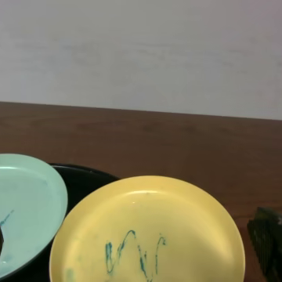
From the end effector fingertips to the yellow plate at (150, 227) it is 8.2 inches.
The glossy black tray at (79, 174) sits 11.2 inches from the gripper's fingertips.
